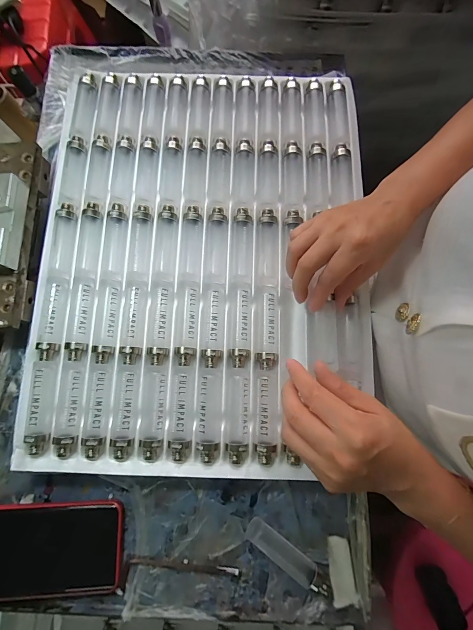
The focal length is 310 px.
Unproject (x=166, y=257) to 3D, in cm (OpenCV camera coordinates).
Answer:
(-7.5, -6.2, 32.4)

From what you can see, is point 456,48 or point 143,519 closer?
point 143,519

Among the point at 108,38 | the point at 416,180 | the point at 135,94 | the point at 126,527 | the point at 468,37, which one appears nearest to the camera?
the point at 416,180

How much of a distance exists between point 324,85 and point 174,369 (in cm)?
36.9

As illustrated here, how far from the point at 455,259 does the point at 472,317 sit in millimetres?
45

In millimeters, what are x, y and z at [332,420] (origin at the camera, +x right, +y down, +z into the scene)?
(67, 73, 222)

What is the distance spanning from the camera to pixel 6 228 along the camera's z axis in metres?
0.277

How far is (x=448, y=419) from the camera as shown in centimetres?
22.3

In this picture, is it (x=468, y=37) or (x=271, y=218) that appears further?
(x=468, y=37)

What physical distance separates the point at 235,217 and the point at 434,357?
222 millimetres

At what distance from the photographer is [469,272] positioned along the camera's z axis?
21.8 cm

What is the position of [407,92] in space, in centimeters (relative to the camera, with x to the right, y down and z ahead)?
(25.6, -33.6, 45.8)

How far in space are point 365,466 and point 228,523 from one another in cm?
16.7

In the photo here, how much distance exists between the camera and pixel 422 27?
426 mm

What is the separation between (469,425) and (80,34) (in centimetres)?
109.6

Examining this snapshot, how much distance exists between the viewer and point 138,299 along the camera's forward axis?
30.8cm

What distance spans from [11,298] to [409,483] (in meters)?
0.371

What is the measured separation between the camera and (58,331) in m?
0.304

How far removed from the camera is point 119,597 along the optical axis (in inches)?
11.87

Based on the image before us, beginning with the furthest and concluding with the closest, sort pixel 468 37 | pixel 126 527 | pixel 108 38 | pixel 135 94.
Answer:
pixel 108 38, pixel 468 37, pixel 135 94, pixel 126 527

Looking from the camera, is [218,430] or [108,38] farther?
[108,38]

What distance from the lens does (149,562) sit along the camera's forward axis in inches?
11.96

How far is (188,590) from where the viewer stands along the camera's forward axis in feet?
0.982
